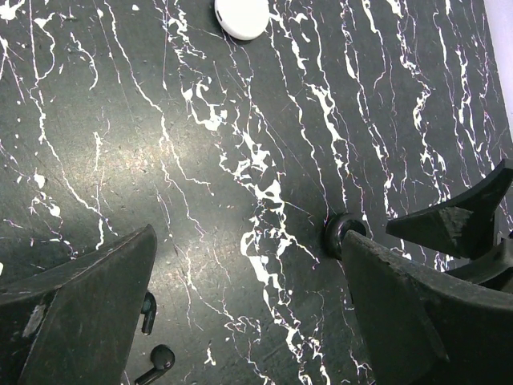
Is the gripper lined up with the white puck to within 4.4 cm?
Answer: Yes
